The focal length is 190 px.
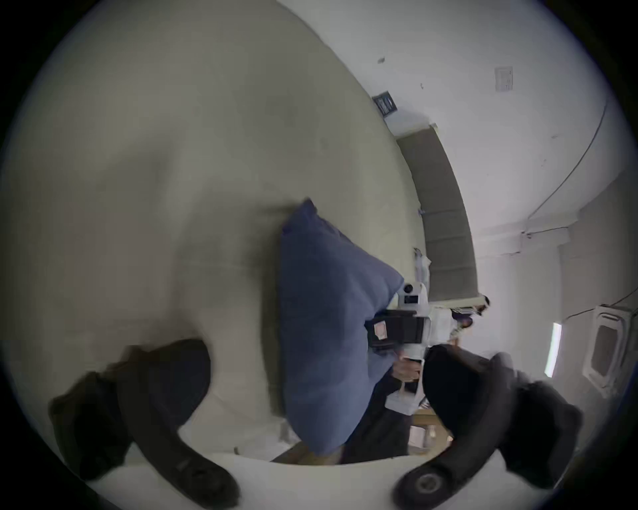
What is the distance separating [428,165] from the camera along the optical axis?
0.951 metres

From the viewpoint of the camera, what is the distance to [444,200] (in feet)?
2.891

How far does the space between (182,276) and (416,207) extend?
3.397ft

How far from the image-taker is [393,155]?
0.748m

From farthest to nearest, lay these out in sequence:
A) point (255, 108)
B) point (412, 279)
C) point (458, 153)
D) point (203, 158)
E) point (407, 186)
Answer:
point (458, 153) > point (407, 186) > point (412, 279) > point (255, 108) > point (203, 158)

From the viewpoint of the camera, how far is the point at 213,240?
0.118 m

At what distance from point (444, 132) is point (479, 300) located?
1.243m

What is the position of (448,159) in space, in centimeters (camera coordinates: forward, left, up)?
(88.4, -79.1, 59.3)

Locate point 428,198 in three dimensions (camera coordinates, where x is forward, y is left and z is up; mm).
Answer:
(930, -625, 327)

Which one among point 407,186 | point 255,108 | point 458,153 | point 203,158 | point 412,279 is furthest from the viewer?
point 458,153

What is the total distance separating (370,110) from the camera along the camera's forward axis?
0.641 meters

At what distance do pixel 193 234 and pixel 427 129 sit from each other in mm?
1475

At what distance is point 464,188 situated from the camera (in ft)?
5.705

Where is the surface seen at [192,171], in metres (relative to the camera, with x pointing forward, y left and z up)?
(0.103, 0.088, 0.059)

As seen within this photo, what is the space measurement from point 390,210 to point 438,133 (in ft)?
4.078

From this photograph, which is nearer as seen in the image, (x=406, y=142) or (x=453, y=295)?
(x=453, y=295)

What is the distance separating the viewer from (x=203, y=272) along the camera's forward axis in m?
0.110

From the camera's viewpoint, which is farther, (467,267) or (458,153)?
(458,153)

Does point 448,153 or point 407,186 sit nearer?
point 407,186

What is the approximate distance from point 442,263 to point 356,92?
0.902 metres

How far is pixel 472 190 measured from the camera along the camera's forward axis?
1741 millimetres

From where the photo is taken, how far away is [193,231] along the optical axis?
10.6 cm

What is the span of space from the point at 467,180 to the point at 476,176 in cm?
13.0
